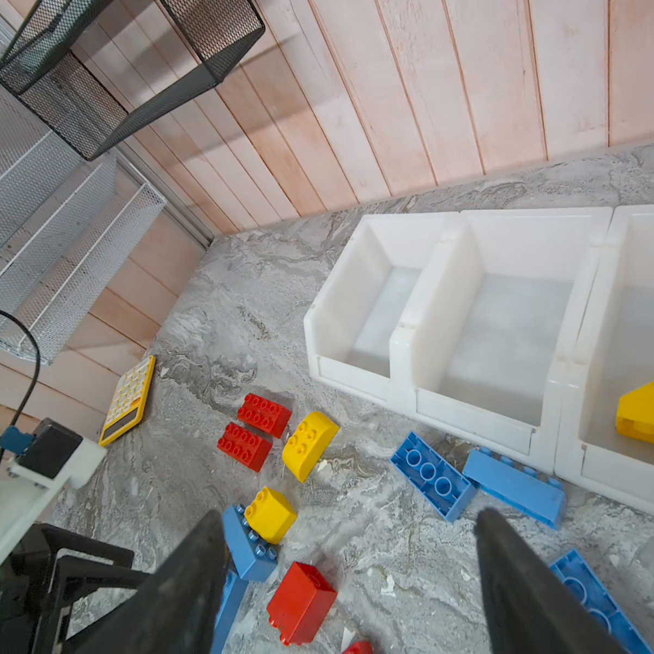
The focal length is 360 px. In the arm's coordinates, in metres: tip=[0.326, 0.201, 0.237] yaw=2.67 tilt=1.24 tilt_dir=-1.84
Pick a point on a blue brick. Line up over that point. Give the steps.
Blue brick: at (448, 491)
Where the gripper would land: (513, 607)
Error right in the picture ≈ -0.024 m
Error up in the picture ≈ 0.066 m
Picture right, in the arm's axes = (cos(yaw), sin(yaw)) = (cos(2.67), sin(2.67)) = (-0.891, 0.454)
Picture up, in the arm's axes = (-sin(yaw), cos(yaw)) = (-0.454, -0.891)
Move = error right * picture right + error up * picture up = -0.024 * (-0.891, 0.454) + 0.066 * (-0.454, -0.891) = (-0.009, -0.070) m
Target = tip + move = (0.326, 0.201) + (-0.009, -0.070) = (0.317, 0.131) m
Length of the move = sqrt((-0.009)^2 + (-0.070)^2) = 0.071 m
Lined up already (within 0.02 m)? 0.071 >= 0.02, so no
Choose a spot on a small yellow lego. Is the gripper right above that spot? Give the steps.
Small yellow lego: at (303, 450)
Where the gripper would land: (513, 607)
Error right in the picture ≈ -0.161 m
Error up in the picture ≈ 0.124 m
Picture right, in the arm's axes = (cos(yaw), sin(yaw)) = (cos(2.67), sin(2.67)) = (-0.891, 0.454)
Picture up, in the arm's axes = (-sin(yaw), cos(yaw)) = (-0.454, -0.891)
Move = error right * picture right + error up * picture up = -0.161 * (-0.891, 0.454) + 0.124 * (-0.454, -0.891) = (0.087, -0.184) m
Target = tip + move = (0.326, 0.201) + (0.087, -0.184) = (0.413, 0.017) m
Length of the move = sqrt(0.087^2 + (-0.184)^2) = 0.204 m
Lined up (within 0.02 m)? 0.204 >= 0.02, so no
